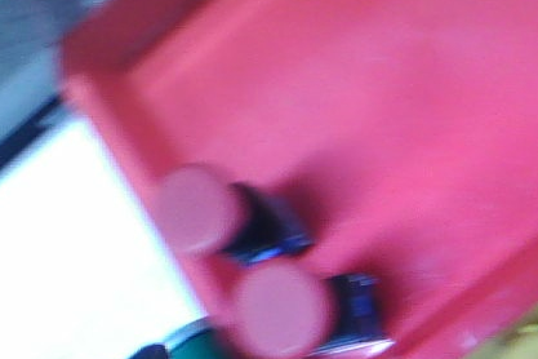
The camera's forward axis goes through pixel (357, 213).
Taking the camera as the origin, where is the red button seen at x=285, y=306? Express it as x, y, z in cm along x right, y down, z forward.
(-2.5, 3.3, 22.3)
